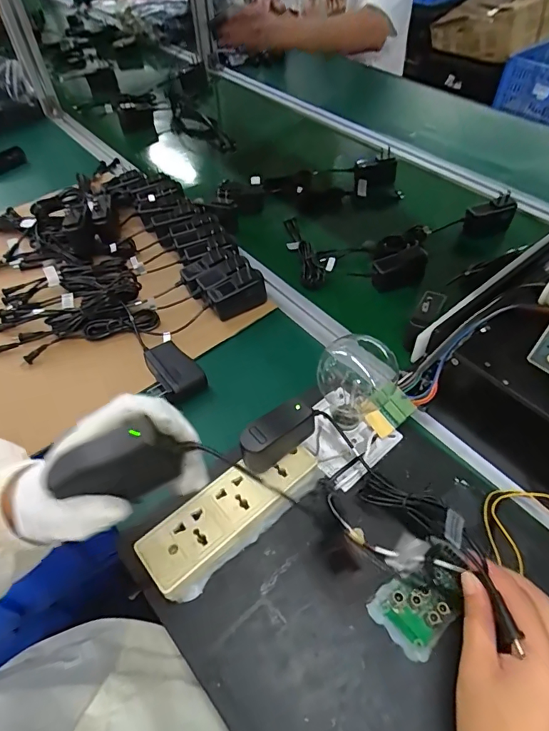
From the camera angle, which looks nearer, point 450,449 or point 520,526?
point 520,526

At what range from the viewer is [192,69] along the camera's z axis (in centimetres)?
111.8

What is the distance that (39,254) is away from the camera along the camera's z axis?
646 millimetres

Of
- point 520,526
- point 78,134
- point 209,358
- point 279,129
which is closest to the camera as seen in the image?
point 520,526

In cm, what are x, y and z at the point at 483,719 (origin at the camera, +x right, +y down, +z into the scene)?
(13.0, 22.0, 27.1)

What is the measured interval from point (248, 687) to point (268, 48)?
136.3 centimetres

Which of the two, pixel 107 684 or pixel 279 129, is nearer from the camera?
pixel 107 684

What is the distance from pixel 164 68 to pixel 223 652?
5.423 ft

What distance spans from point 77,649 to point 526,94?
2.93 meters

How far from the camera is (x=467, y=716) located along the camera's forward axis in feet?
0.91

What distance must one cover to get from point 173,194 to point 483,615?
66.2 cm

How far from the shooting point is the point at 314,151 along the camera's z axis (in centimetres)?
117.8

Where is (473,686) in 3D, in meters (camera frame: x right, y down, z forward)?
(0.130, 0.210, 0.284)

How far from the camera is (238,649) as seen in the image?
33.7 cm

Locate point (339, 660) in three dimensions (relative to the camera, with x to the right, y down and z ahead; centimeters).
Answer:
(4.9, 22.4, 33.2)

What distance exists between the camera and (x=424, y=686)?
32.0cm

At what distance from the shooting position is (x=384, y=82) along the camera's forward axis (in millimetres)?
1194

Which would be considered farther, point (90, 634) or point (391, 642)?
point (90, 634)

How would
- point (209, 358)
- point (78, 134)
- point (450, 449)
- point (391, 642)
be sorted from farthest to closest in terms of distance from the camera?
point (78, 134) → point (209, 358) → point (450, 449) → point (391, 642)

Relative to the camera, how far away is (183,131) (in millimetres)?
996

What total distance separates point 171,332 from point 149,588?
29.0 centimetres

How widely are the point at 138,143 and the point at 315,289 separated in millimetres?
711

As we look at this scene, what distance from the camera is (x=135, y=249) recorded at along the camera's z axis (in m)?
0.66
